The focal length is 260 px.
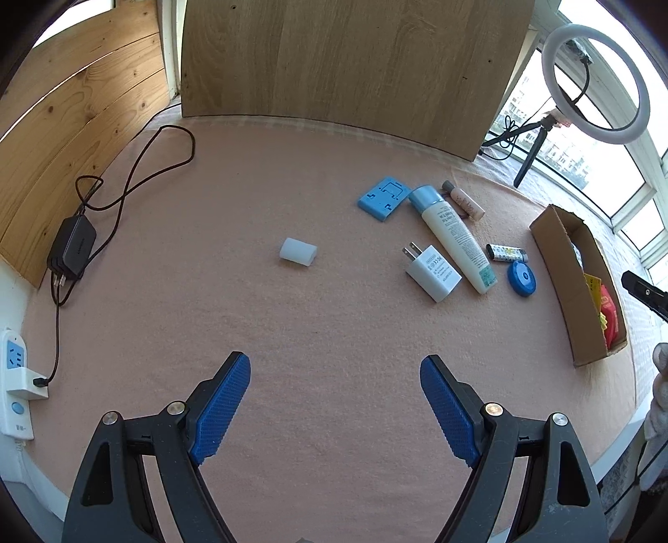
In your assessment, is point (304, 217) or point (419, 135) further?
point (419, 135)

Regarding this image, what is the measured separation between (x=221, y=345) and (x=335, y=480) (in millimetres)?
140

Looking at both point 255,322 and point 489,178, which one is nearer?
point 255,322

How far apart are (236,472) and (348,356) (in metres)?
0.132

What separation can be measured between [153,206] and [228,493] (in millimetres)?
297

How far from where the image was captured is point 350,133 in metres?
0.357

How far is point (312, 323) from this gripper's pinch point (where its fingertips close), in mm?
81

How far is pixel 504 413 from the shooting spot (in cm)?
6.4

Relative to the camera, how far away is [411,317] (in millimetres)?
228

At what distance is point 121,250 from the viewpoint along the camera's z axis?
0.202 metres

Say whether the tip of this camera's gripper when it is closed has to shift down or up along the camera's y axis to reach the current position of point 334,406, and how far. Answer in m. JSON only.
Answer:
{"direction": "down", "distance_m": 0.059}

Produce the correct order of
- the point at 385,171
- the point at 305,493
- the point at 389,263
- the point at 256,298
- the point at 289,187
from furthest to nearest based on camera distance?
the point at 385,171 > the point at 289,187 > the point at 389,263 > the point at 256,298 > the point at 305,493

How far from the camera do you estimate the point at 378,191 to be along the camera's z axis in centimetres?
28.9

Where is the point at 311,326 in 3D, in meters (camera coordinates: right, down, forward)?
(-0.020, 0.034, 0.208)

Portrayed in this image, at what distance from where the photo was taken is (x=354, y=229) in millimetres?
262

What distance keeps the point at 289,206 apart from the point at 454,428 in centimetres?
24.9

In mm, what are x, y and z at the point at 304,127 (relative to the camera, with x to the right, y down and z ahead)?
(-47, -245, 346)

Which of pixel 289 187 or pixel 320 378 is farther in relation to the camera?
pixel 289 187

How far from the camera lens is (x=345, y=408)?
0.598 feet

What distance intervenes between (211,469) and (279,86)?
1.584ft

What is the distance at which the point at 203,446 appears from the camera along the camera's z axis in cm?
6.0

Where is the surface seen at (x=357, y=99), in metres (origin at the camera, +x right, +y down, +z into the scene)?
(0.035, -0.294, 0.331)

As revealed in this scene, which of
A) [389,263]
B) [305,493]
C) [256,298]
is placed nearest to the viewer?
[305,493]

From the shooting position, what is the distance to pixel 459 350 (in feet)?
0.724

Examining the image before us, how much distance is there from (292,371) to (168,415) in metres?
0.130

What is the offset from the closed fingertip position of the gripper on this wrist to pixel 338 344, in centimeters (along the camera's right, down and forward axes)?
(0.3, 1.4, 7.5)

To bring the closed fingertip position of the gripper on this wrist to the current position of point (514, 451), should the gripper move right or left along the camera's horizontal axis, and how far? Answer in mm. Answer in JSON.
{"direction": "right", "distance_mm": 51}
